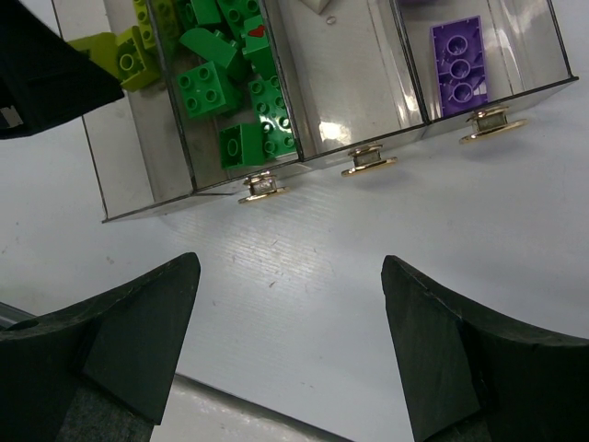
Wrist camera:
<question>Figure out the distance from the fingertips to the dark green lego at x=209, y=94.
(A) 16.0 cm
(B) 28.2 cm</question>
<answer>A</answer>
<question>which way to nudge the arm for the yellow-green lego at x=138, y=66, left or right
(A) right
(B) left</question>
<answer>B</answer>
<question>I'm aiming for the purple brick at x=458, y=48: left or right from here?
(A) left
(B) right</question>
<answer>B</answer>
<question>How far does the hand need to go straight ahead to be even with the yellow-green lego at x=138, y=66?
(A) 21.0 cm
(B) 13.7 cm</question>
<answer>A</answer>
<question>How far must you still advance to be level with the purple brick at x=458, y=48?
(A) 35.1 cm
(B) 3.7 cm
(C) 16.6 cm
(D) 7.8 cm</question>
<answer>C</answer>
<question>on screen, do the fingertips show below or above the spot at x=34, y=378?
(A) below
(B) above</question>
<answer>B</answer>
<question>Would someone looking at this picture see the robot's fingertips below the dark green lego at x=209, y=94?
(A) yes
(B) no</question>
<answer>A</answer>
